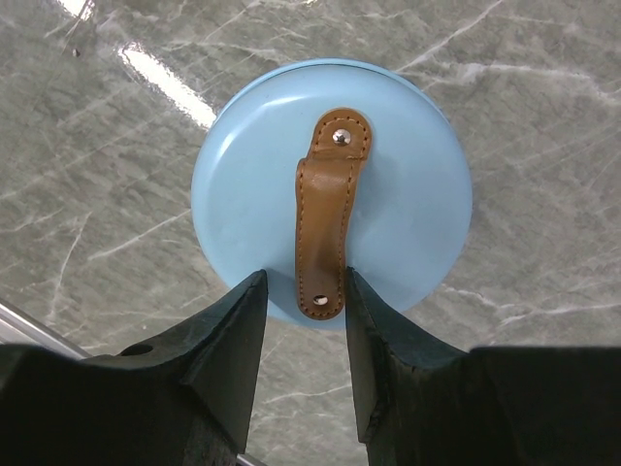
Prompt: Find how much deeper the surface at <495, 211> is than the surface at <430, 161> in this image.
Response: Around 0.175 meters.

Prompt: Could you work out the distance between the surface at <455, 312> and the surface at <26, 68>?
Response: Around 0.398 meters.

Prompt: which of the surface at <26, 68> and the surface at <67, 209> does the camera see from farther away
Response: The surface at <67, 209>.

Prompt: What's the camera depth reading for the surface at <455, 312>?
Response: Around 0.343 meters.

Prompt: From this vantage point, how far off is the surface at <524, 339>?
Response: Around 0.350 meters.

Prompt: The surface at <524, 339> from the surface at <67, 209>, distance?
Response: Around 0.426 meters.

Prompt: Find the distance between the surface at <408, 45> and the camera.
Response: Around 0.259 meters.

